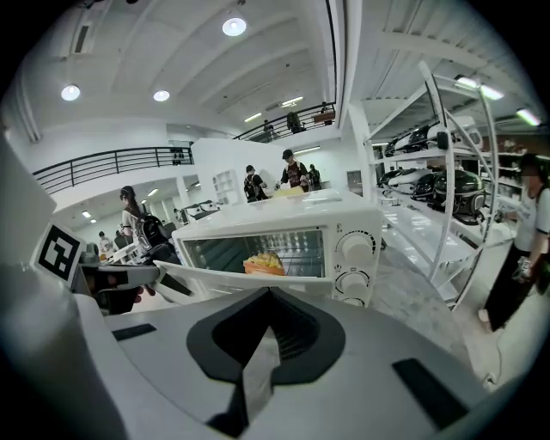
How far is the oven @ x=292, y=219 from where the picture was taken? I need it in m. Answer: ~0.170 metres.
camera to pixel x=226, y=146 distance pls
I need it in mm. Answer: ~3855 millimetres.
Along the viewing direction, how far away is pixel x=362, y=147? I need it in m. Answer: ~2.017 metres.
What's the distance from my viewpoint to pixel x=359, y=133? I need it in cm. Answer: ~194.7 centimetres.
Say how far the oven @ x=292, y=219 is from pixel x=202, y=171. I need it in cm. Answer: ~529.3 centimetres.
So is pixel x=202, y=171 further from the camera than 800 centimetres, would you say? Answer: No.
